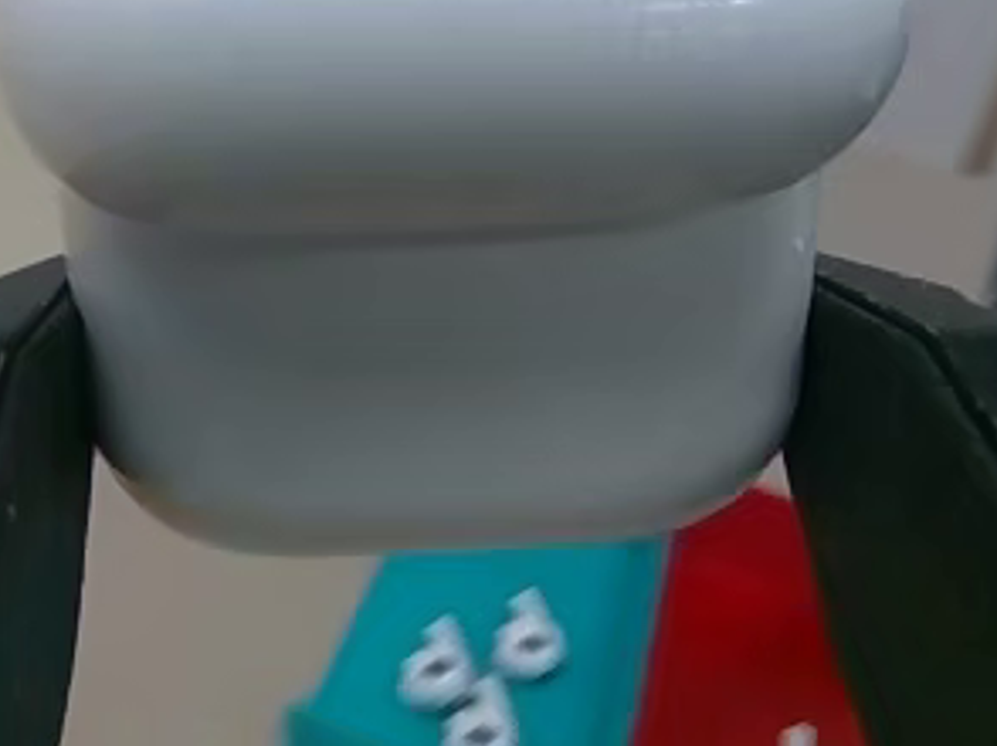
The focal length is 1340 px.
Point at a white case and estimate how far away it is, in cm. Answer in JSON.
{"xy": [456, 174], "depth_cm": 7.5}
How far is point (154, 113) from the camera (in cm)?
7.4
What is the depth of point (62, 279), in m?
0.094
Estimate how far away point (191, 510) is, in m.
0.093
